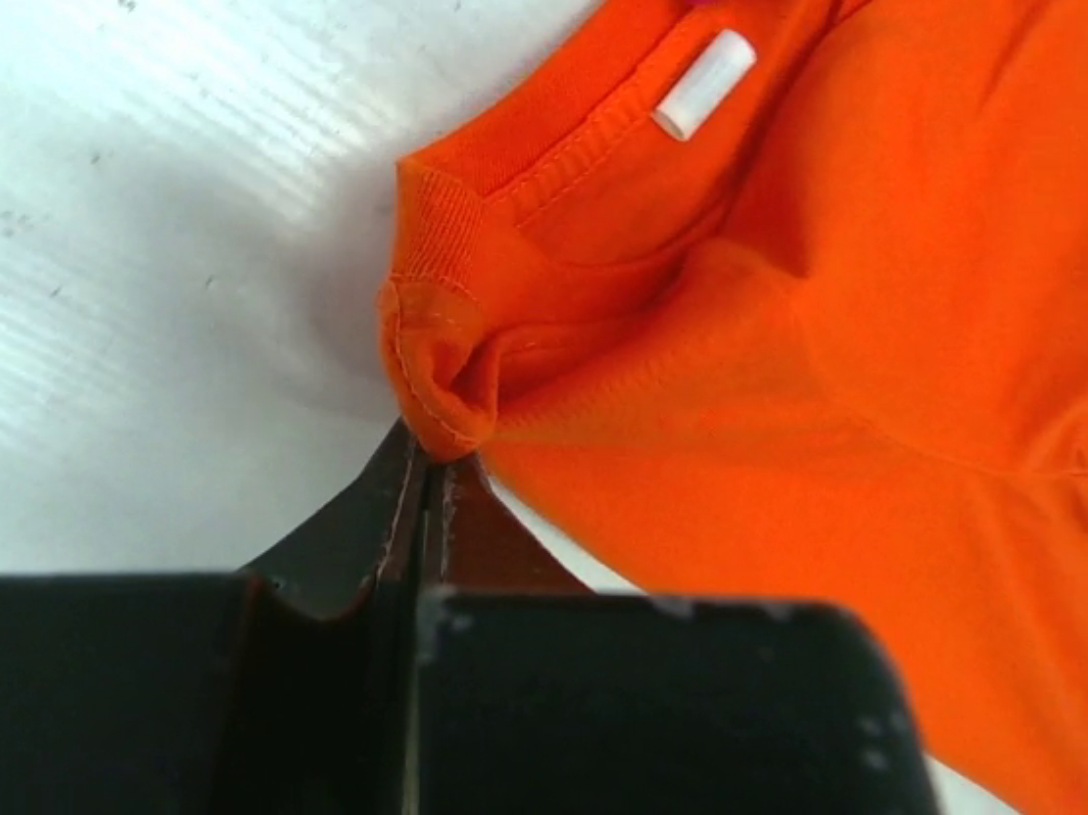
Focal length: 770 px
Q: How much does the small white tag at pixel 700,83 measure along its longest side?
A: Roughly 2.8 cm.
Q: Guess how far the orange t-shirt at pixel 857,367 is from the lens.
A: Roughly 19.6 cm.
Q: Give me the width of the small white tag at pixel 700,83, please.
A: Roughly 1.1 cm.
Q: How far off is the small white tag at pixel 700,83 from whoever took this picture?
A: Roughly 17.4 cm.
